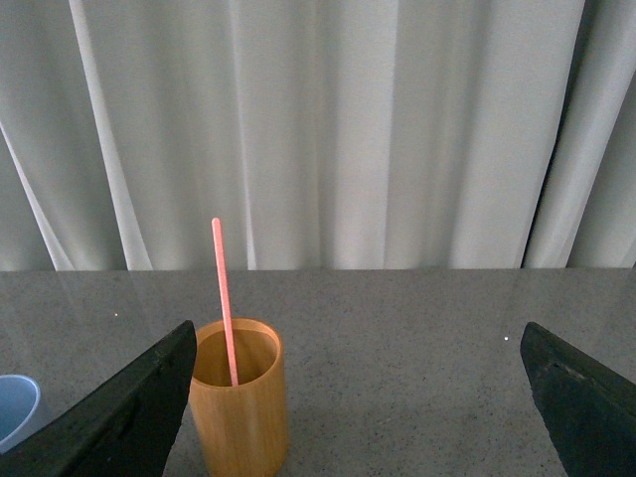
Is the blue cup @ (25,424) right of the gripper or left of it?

Left for the blue cup @ (25,424).

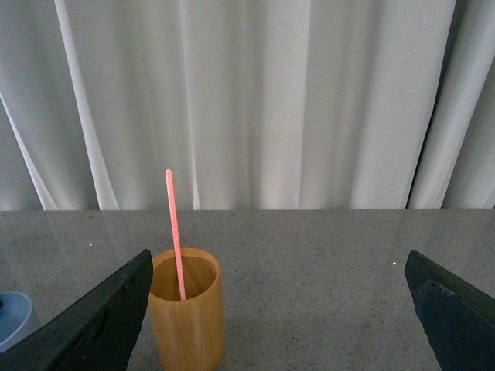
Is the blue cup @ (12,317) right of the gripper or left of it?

Left for the blue cup @ (12,317).

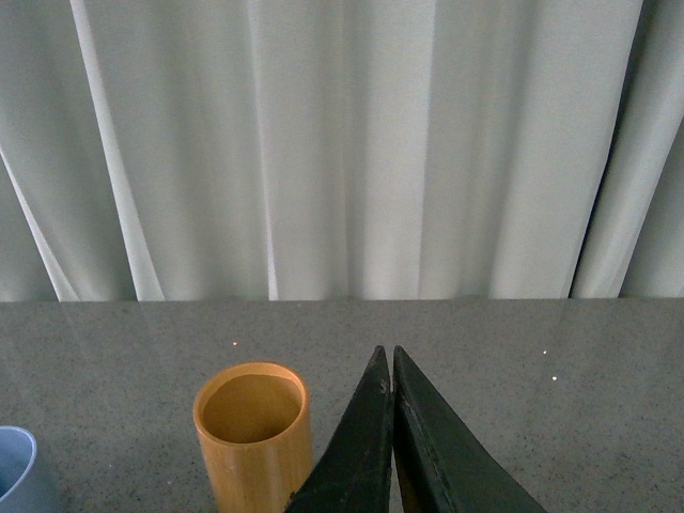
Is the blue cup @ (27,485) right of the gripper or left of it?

Left for the blue cup @ (27,485).

